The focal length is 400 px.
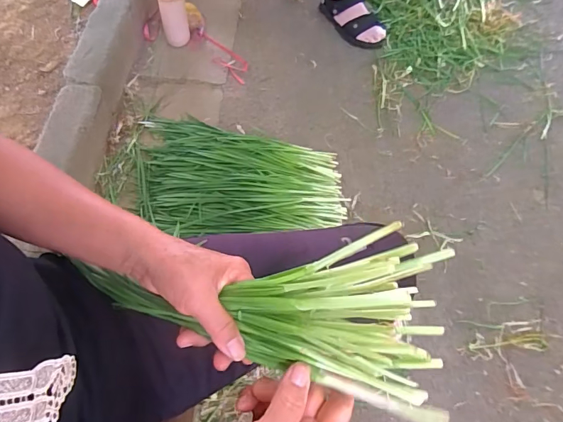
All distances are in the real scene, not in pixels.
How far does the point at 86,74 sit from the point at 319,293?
0.836 m

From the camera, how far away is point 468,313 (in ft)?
2.742

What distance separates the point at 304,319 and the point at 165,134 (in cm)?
76.0

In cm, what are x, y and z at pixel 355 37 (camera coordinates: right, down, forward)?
(19.4, -47.4, 110.3)

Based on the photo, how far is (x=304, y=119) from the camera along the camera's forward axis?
1004 mm

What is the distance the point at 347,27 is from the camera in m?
1.106

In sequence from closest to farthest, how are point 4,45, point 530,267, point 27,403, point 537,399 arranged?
point 27,403
point 537,399
point 530,267
point 4,45

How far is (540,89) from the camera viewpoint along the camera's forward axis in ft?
3.612

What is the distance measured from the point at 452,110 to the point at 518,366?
0.590m

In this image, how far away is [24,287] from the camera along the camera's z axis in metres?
0.248

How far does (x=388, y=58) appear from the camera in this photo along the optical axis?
3.614ft

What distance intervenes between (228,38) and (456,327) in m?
0.951

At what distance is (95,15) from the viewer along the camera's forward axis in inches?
37.57

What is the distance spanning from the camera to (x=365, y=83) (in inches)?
41.95

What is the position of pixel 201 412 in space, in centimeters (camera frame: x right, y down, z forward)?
(-14.3, 34.6, 70.3)

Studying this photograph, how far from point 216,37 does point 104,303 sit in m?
1.011

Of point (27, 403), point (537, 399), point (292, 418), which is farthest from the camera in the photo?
point (537, 399)

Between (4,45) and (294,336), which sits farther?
(4,45)

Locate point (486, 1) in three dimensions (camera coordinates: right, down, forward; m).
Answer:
(0.583, -0.608, 1.205)

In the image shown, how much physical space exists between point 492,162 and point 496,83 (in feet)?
0.818

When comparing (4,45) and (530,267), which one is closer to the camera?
(530,267)

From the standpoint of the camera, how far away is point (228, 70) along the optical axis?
1.063 metres

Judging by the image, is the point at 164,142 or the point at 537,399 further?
the point at 164,142
